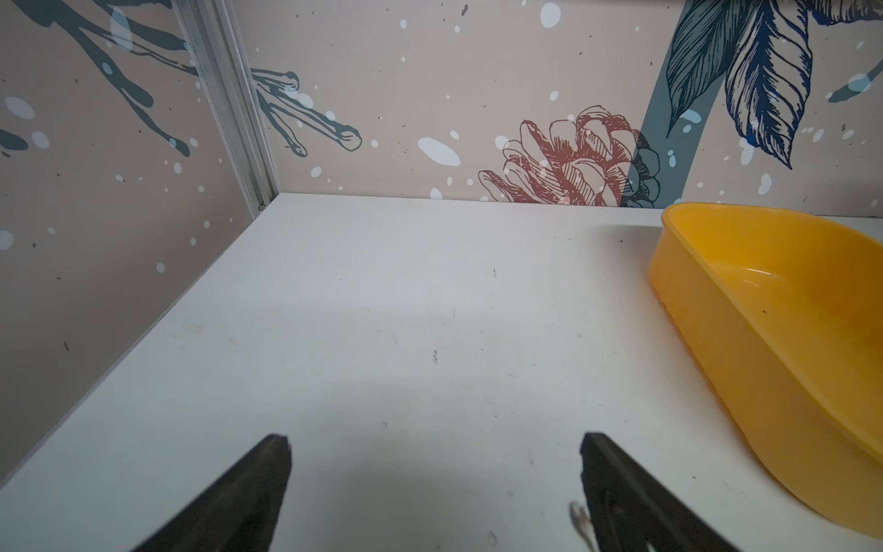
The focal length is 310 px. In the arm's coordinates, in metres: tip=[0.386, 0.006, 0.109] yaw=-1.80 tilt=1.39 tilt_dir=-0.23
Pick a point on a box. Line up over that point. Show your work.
Box: at (765, 305)
Where the gripper would land: (432, 549)
Gap right in the picture: about 0.311 m
Gap up in the picture: about 0.165 m
Picture right, in the arm's axes = (cos(yaw), sin(yaw)) = (cos(-1.80), sin(-1.80)) = (-0.227, -0.974)
Picture up, in the arm's axes = (-sin(yaw), cos(yaw)) = (0.974, -0.227)
Move = gap right * picture right + gap up * picture up = 0.311 * (-0.227, -0.974) + 0.165 * (0.974, -0.227) = (0.090, -0.340) m
Goal = tip + move = (0.386, 0.006) + (0.090, -0.340) = (0.476, -0.334) m
Distance to move = sqrt(0.090^2 + (-0.340)^2) = 0.352 m
Lined up before the move (within 0.02 m)? 0.352 >= 0.02, so no
